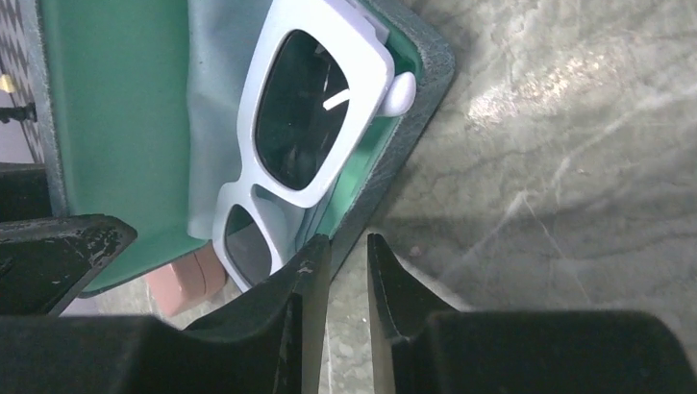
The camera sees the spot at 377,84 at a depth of 9.9 cm.
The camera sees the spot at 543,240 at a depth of 11.0 cm.
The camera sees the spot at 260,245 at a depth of 18.1 cm.
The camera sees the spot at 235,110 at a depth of 14.3 cm.
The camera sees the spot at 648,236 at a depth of 9.1 cm.
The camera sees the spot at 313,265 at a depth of 11.0 cm.
